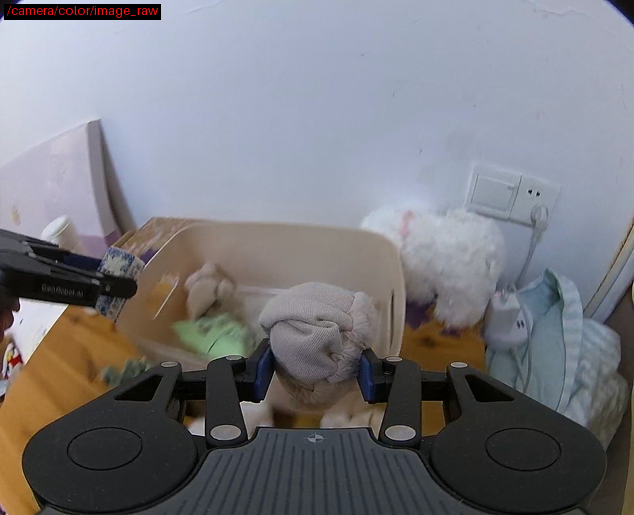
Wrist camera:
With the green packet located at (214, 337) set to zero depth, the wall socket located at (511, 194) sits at nine centimetres.
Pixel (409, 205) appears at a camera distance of forty-eight centimetres.
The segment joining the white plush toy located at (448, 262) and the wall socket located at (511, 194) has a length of twenty centimetres.
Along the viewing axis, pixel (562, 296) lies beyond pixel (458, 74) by five centimetres.
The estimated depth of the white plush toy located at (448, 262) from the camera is thirty-four centimetres.
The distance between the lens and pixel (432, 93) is thirty-five centimetres.
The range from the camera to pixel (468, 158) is thirty-nine centimetres.
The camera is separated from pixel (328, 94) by thirty-nine centimetres.
